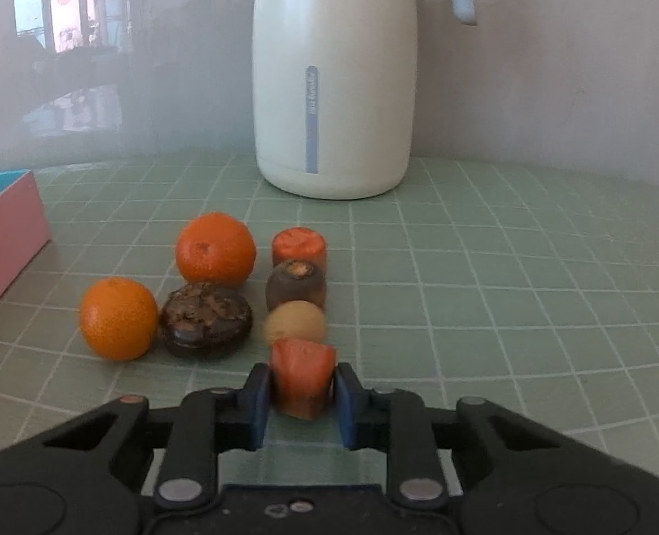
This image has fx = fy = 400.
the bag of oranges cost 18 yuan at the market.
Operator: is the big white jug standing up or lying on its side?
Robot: it's standing upright.
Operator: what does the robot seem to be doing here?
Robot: picking up or lining up produce
Operator: What margin of depth does the point at x=546, y=41 have over the point at x=190, y=372? In mm, please. Digits only.
Robot: 160
Operator: Compare the white thermos jug at x=333, y=63 with the dark brown flaky fruit at x=205, y=321: which one is closer to the camera?
Robot: dark brown flaky fruit
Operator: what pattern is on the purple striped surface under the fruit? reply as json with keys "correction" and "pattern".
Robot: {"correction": "the surface is green, not purple striped", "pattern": "a grid of pale lines"}
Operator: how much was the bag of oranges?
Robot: 18 yuan
Operator: Work out how far the tan round fruit at x=294, y=323 is from the camera's viewpoint. In mm, please. Digits only.
Robot: 162
